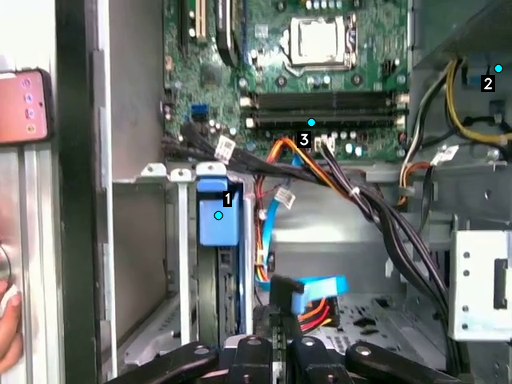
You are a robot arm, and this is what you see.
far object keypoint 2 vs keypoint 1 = keypoint 2
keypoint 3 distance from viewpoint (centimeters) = 29.7
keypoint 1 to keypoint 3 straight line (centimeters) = 15.7
